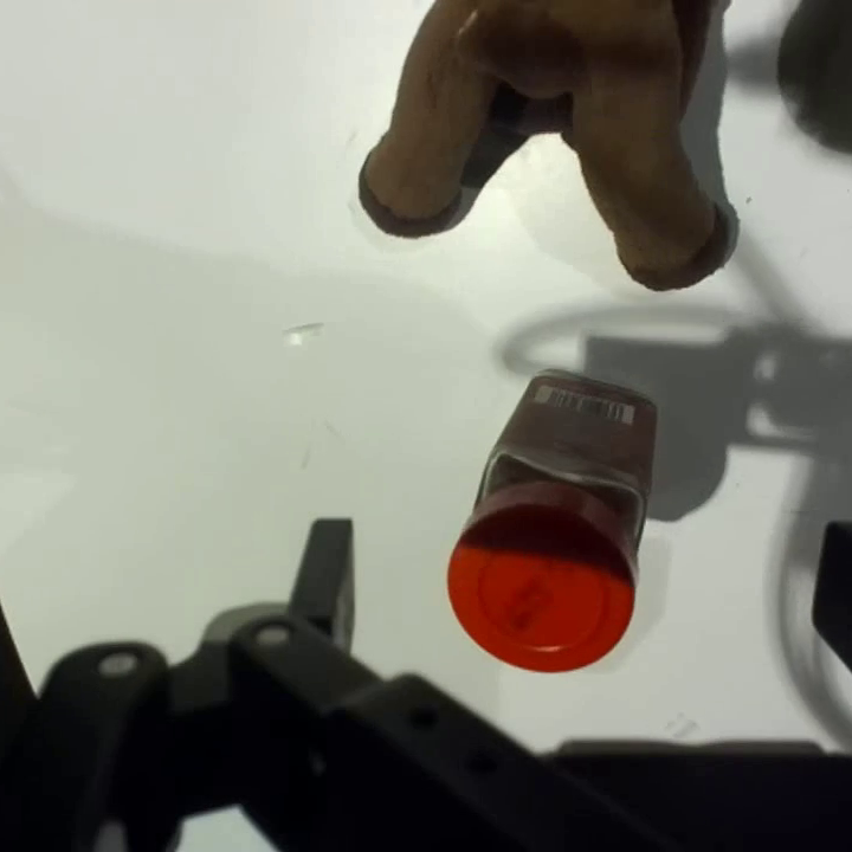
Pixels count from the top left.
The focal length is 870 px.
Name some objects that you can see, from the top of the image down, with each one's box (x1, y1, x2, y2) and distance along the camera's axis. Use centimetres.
1. brown plush toy: [360, 0, 728, 290]; 19.5 cm
2. red-capped spice jar: [448, 370, 657, 672]; 19.5 cm

